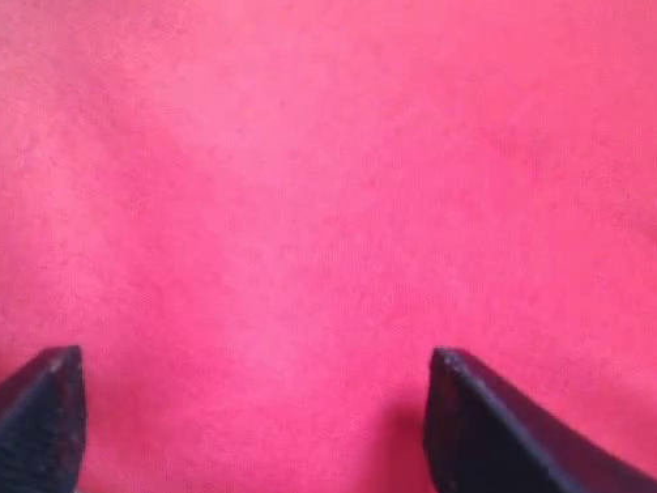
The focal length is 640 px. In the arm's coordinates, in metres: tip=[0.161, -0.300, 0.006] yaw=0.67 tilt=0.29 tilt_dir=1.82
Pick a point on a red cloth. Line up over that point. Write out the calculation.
Red cloth: at (251, 169)
Where the gripper would land: (256, 379)
Offset right in the image ≈ -0.001 m
Offset up in the image ≈ 0.041 m
Image right, in the arm's axes = (cos(yaw), sin(yaw)) = (cos(0.67), sin(0.67)) = (0.784, 0.621)
Image up, in the arm's axes = (-sin(yaw), cos(yaw)) = (-0.621, 0.784)
Move = offset right × image right + offset up × image up = -0.001 × (0.784, 0.621) + 0.041 × (-0.621, 0.784) = (-0.026, 0.032) m
New position = tip + move = (0.161, -0.300) + (-0.026, 0.032) = (0.135, -0.268) m
Length of the move = √((-0.026)² + 0.032²) = 0.041 m
Lined up to begin with (within 0.02 m)? 0.041 ≥ 0.02, so no
